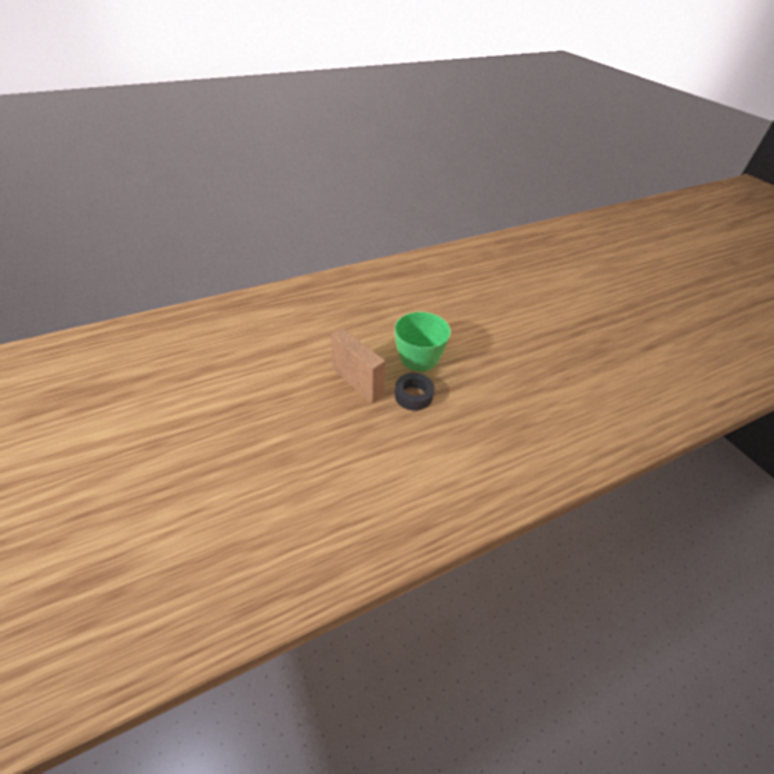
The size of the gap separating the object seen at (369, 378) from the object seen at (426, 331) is 2.0 in.
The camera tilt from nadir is 43°.
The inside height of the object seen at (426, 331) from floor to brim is 2.0 in.
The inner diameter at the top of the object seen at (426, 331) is 3.0 in.
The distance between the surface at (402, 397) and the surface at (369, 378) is 2.1 in.
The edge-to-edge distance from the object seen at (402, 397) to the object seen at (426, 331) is 0.6 in.
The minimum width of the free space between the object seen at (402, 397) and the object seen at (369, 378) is 0.6 in.
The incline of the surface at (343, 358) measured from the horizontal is 90°.
